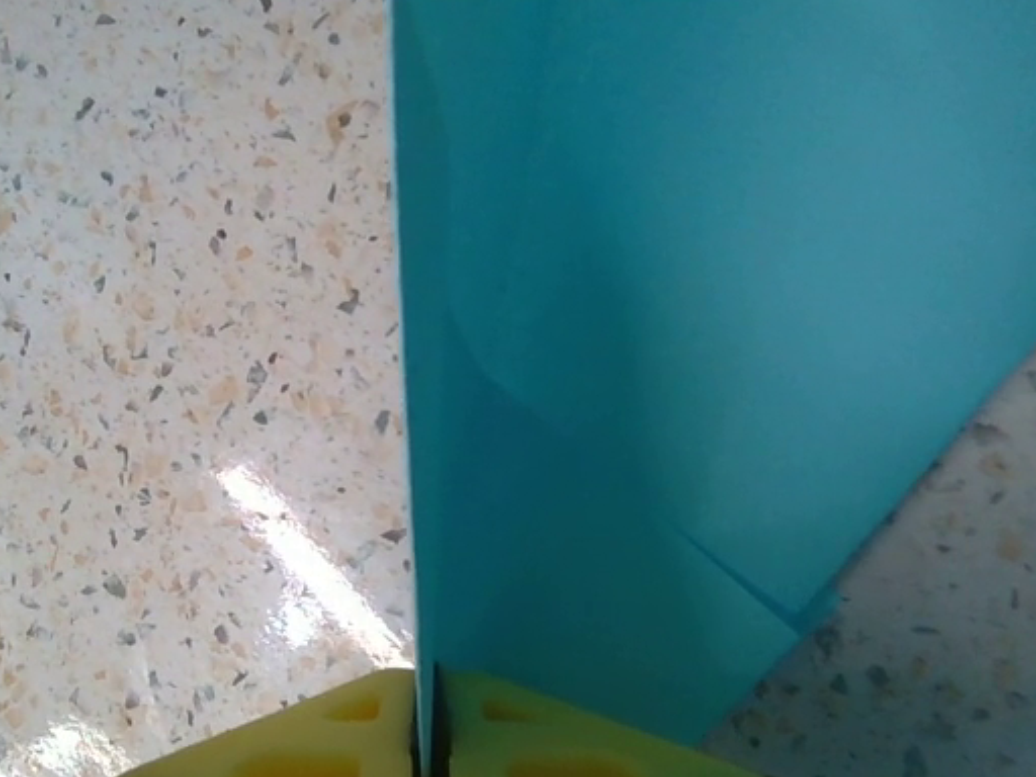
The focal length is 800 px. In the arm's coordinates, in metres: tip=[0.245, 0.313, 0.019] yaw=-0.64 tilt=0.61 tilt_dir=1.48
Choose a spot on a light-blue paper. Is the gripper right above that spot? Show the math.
Light-blue paper: at (731, 173)
Going straight down, the gripper lands at: (453, 688)
Offset right in the image ≈ 0.035 m
Offset up in the image ≈ 0.062 m
Image right, in the arm's axes = (cos(yaw), sin(yaw)) = (cos(-0.64), sin(-0.64)) = (0.802, -0.597)
Image up, in the arm's axes = (-sin(yaw), cos(yaw)) = (0.597, 0.802)
Move = offset right · image right + offset up · image up = 0.035 · (0.802, -0.597) + 0.062 · (0.597, 0.802) = (0.065, 0.029) m
Target = tip + move = (0.245, 0.313) + (0.065, 0.029) = (0.310, 0.342) m
Length of the move = √(0.065² + 0.029²) = 0.071 m
Lined up (within 0.02 m)? 0.071 ≥ 0.02, so no
